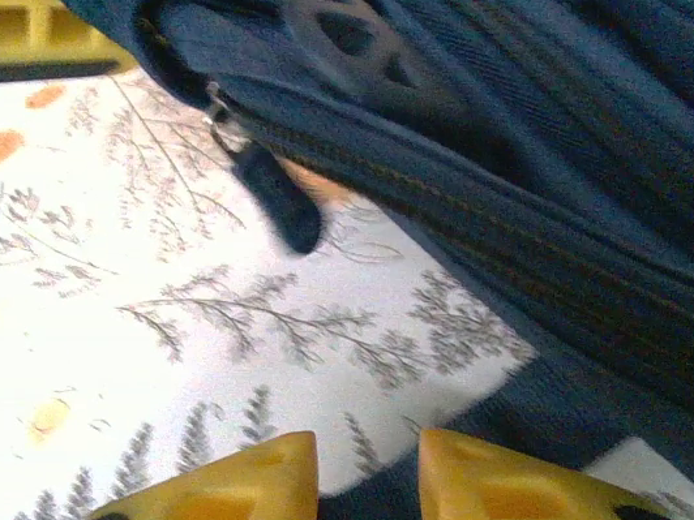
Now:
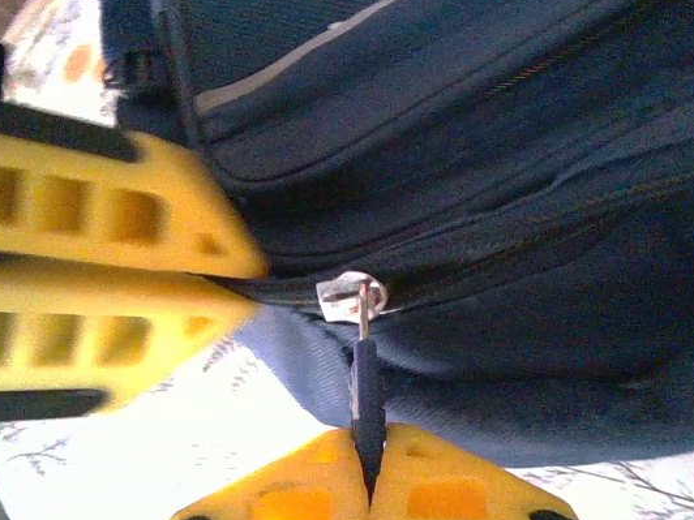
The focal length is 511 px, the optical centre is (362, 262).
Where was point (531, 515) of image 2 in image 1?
on the gripper
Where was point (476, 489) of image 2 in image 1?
on the gripper
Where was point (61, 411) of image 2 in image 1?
moved
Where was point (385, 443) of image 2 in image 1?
on the gripper
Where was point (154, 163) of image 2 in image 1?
moved
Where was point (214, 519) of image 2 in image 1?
on the gripper
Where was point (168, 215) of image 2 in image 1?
moved
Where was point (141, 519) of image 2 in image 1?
out of view
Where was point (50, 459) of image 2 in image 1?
out of view
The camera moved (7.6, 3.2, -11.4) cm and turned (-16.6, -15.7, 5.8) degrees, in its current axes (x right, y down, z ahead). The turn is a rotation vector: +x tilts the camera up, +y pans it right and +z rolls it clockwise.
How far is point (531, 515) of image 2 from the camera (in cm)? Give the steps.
Match in image 1: it moves with the camera, so can't triangulate
Depth ≈ 6.2 cm
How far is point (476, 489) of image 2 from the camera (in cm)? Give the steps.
Match in image 1: it moves with the camera, so can't triangulate
Depth ≈ 7.0 cm
